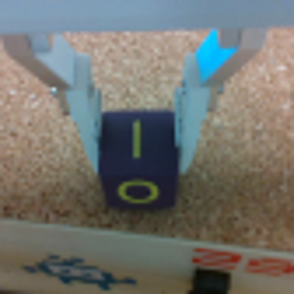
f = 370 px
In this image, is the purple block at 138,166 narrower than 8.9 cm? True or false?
True
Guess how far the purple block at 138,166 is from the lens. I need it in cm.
17.2 cm
